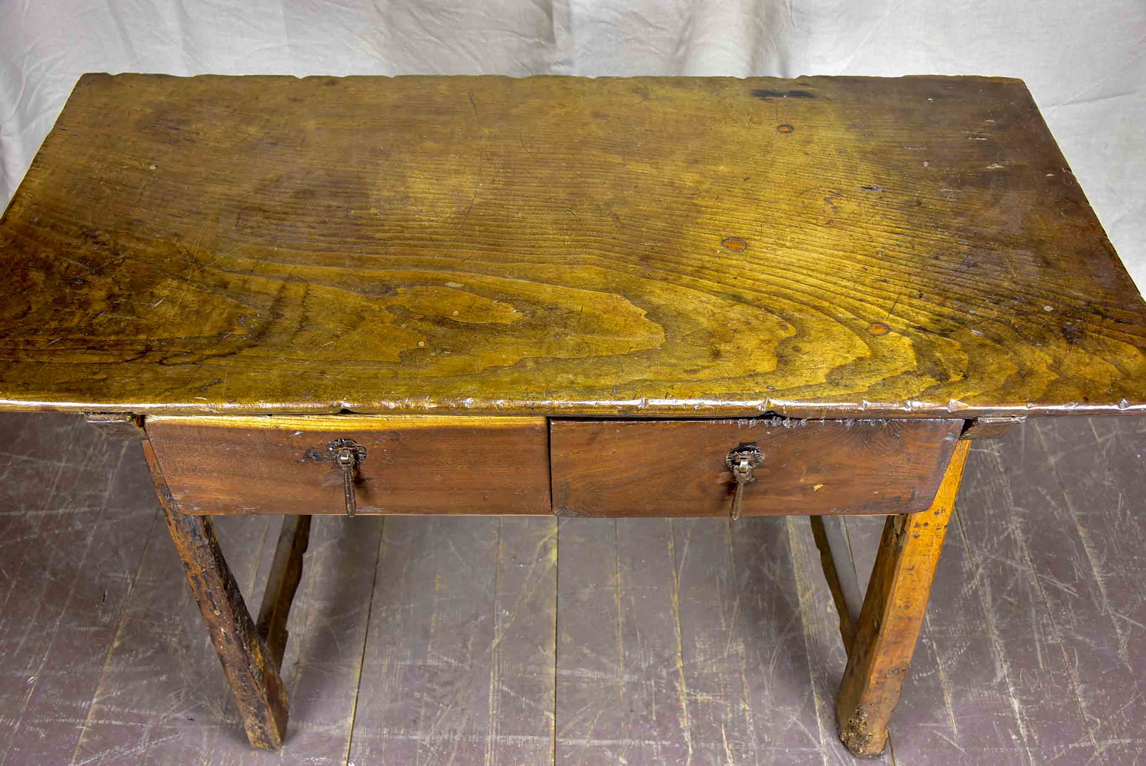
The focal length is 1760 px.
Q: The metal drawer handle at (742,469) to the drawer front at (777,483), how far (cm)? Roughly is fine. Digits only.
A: 8
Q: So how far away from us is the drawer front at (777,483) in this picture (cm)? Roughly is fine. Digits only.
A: 204
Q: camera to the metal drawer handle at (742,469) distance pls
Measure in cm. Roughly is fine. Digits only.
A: 198
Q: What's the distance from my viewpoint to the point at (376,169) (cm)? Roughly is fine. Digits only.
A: 222
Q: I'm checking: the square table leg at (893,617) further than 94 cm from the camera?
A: Yes.
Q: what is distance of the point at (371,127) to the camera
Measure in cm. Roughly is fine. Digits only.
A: 230
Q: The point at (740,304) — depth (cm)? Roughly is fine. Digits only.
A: 201
